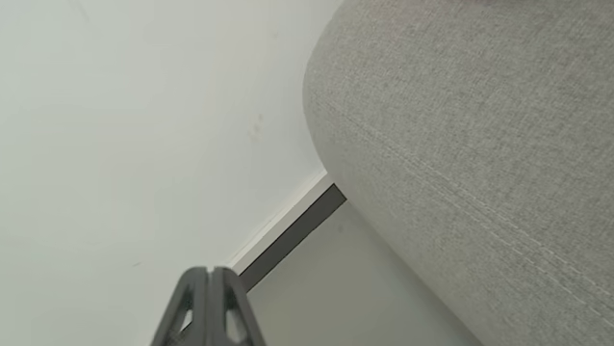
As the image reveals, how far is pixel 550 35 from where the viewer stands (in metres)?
0.240

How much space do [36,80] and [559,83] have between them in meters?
0.568

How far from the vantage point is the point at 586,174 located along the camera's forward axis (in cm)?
20.2

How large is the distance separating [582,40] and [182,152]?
0.539 m

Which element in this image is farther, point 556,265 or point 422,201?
point 422,201

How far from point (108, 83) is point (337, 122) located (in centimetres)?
37.0

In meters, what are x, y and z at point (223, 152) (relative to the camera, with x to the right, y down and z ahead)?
(-0.125, -0.031, 0.703)

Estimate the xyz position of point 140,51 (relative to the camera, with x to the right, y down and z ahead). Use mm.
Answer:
(-213, -156, 604)

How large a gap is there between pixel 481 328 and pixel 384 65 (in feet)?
0.567

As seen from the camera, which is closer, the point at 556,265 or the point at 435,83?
the point at 556,265

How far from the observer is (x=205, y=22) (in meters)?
0.622

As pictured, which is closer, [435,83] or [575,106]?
[575,106]

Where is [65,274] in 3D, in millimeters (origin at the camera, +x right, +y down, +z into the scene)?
(-382, 156, 681)

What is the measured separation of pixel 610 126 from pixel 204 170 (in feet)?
1.862

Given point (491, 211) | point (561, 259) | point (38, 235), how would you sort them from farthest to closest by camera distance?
point (38, 235), point (491, 211), point (561, 259)

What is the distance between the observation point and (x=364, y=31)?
0.370 metres

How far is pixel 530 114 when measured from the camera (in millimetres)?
231

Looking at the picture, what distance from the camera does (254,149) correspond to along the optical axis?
2.366ft

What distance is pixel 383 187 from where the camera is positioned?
1.062 ft

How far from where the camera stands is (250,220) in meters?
0.768

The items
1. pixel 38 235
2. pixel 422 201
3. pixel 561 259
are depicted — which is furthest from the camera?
pixel 38 235

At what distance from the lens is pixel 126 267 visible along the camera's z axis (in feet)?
2.349

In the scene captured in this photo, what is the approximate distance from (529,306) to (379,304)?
44.5 centimetres
